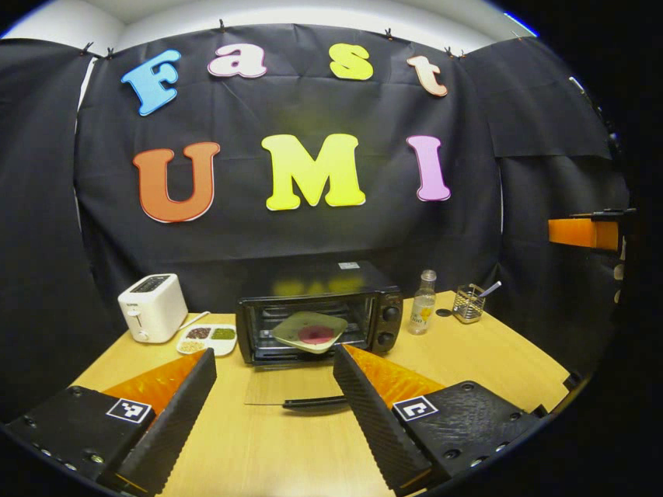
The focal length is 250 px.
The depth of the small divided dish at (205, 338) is 53 cm.
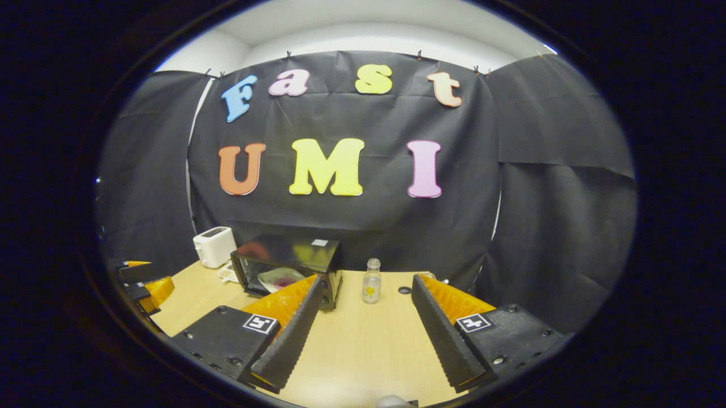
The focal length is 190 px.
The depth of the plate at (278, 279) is 56 cm.
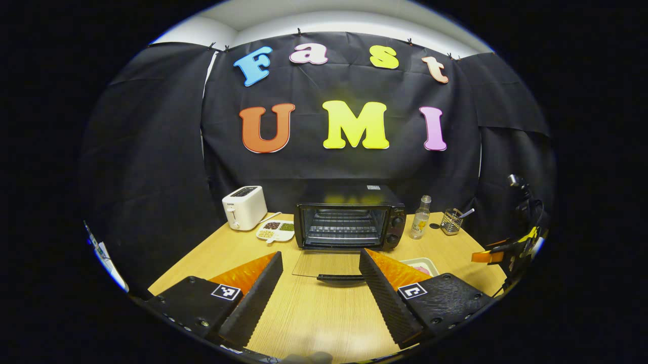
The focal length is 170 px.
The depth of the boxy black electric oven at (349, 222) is 60 cm.
